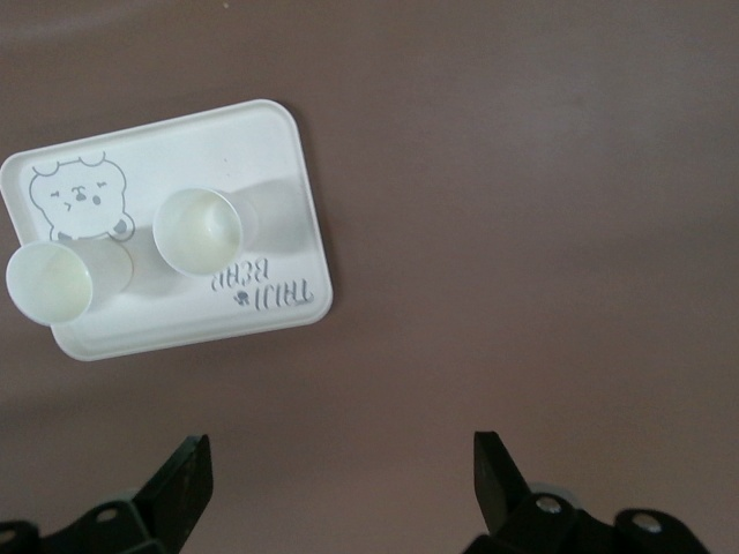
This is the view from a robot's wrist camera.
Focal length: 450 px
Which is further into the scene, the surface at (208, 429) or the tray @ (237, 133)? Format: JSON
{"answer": "surface at (208, 429)"}
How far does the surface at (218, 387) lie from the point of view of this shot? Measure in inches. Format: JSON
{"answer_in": 19.4}
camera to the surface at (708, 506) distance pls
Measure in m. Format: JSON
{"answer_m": 0.493}
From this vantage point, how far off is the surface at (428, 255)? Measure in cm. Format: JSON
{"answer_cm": 44.8}
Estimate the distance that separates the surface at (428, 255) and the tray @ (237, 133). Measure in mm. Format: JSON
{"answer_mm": 222}
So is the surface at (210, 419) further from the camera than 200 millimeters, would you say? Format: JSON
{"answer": true}
